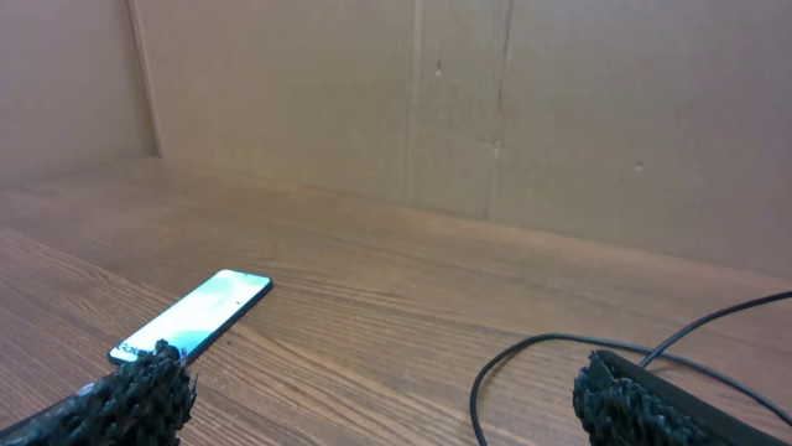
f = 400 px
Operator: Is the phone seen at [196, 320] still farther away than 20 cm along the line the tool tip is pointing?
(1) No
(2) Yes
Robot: (2)
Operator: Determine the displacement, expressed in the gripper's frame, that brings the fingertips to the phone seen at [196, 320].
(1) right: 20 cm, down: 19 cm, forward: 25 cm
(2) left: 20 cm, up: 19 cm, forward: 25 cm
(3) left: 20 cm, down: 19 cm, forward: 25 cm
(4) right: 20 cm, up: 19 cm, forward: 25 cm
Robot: (3)
